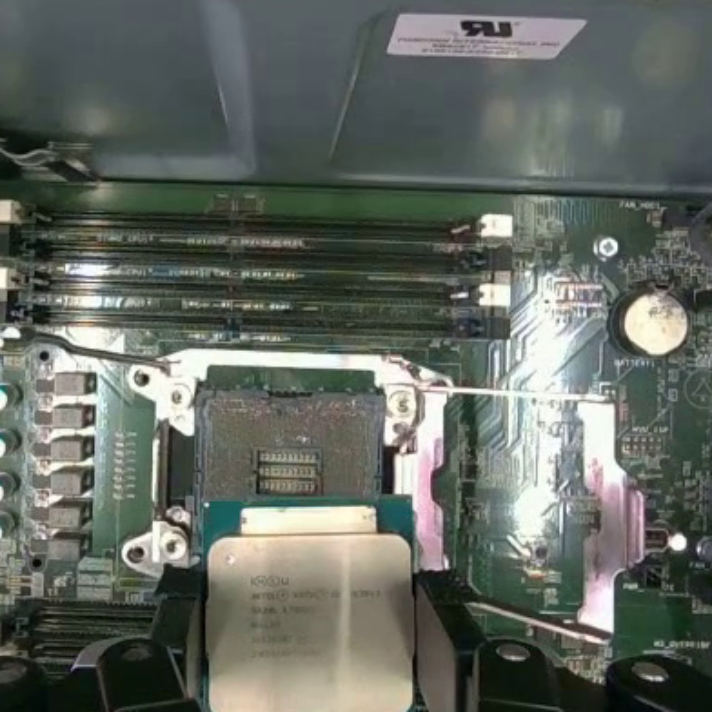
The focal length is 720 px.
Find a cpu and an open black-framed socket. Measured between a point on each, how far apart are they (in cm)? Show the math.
Cpu: at (309, 618), depth ~ 14.4 cm
Open black-framed socket: at (284, 453), depth ~ 22.8 cm
Difference across the image ~ 1.8 cm
Depth difference = 22.8 - 14.4 = 8.4 cm
Total distance = sqrt(difference across the image**2 + depth difference**2) = sqrt(1.8**2 + 8.4**2) = 8.6 cm
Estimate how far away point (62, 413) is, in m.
0.227
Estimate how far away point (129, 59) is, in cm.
14.1
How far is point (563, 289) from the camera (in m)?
0.232
